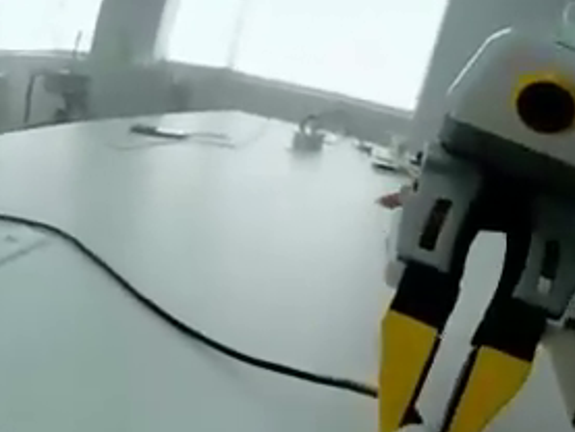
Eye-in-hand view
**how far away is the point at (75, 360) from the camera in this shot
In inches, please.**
11.3 in

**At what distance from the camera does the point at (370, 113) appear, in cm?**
235.1 cm

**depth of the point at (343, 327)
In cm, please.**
39.7 cm

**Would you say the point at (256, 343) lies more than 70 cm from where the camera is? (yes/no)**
No

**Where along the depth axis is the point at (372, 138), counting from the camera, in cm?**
238.3 cm

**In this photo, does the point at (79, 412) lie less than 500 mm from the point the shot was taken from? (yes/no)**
Yes

